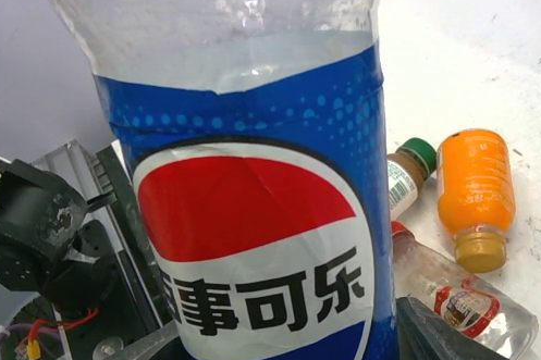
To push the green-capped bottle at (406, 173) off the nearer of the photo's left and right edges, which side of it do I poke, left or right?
left
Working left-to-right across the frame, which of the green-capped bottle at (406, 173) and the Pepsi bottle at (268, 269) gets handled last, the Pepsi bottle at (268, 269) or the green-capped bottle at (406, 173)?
the green-capped bottle
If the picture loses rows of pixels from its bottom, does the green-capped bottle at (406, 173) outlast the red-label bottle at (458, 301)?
yes
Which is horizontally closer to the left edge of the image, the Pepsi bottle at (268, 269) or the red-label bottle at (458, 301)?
the Pepsi bottle
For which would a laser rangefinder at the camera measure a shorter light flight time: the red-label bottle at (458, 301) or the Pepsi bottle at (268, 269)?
the Pepsi bottle
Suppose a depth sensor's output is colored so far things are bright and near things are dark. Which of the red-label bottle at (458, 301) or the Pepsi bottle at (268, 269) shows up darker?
the Pepsi bottle
